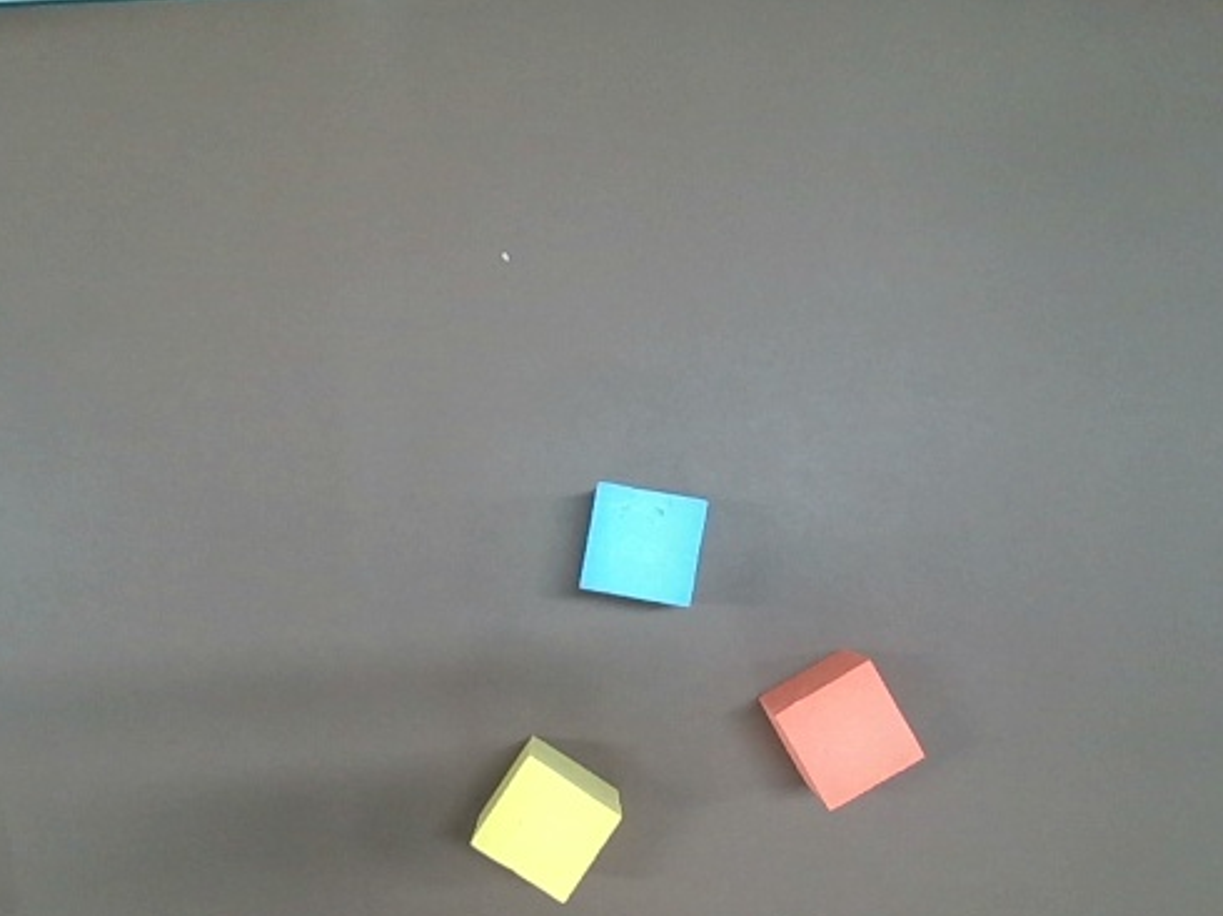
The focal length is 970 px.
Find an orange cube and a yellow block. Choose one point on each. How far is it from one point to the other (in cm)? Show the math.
Orange cube: pixel (842, 730), depth ≈ 53.2 cm
Yellow block: pixel (555, 814), depth ≈ 52.9 cm
Difference in the image plane ≈ 16.5 cm
Depth difference = 53.2 − 52.9 = 0.3 cm
Total distance = √(difference in the image plane² + depth difference²) = √(16.5² + 0.3²) = 16.5 cm
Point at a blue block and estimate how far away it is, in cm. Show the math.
Position in the image: (642, 547)
Opposite edges: (590, 535), (701, 554)
Span in pixels = √((701 − 590)² + (554 − 535)²) = 113 px
Actual span ≈ 6.1 cm
Depth = focal length × actual span / span in pixels = 970 × 6.1 / 113 = 52.4 cm
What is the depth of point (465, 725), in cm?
58.8
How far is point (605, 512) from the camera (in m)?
0.523
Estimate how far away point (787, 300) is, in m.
0.572
